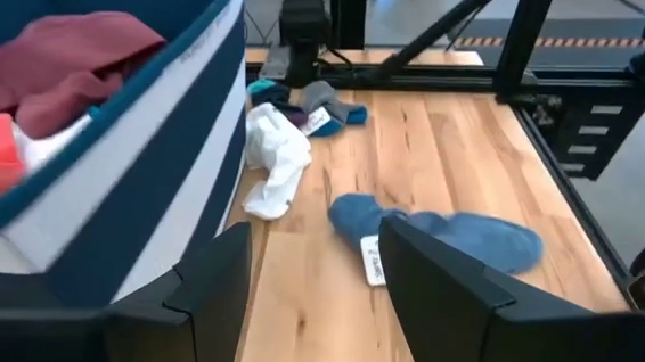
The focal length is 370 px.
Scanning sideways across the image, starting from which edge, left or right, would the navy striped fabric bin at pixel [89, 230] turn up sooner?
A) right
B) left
B) left
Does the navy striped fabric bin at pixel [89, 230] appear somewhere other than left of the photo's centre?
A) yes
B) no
B) no
